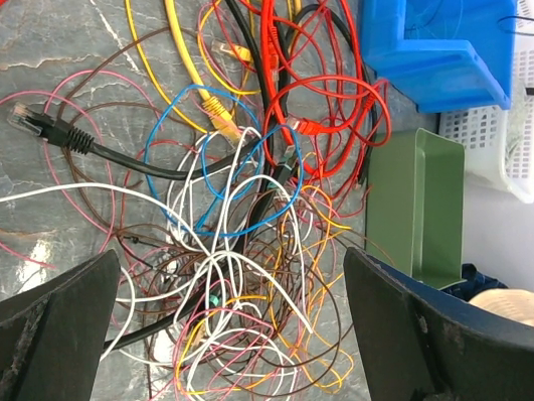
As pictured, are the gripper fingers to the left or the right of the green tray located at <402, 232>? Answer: left
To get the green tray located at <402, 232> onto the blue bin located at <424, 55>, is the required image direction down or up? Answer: up
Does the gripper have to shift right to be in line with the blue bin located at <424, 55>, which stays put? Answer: yes
